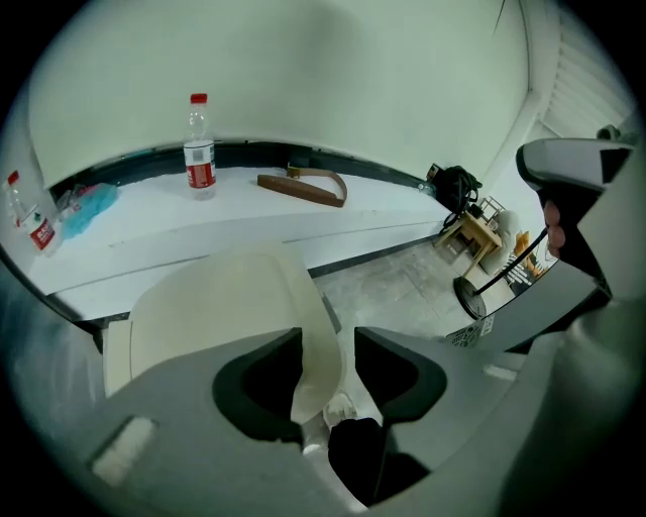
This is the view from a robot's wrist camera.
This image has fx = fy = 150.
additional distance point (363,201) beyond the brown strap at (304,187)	11.8 cm.
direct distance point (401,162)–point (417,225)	40.0 cm.
